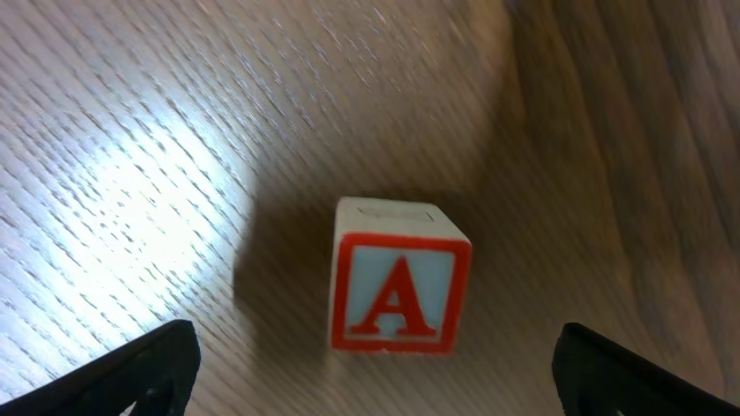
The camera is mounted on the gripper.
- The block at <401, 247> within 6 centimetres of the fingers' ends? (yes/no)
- Yes.
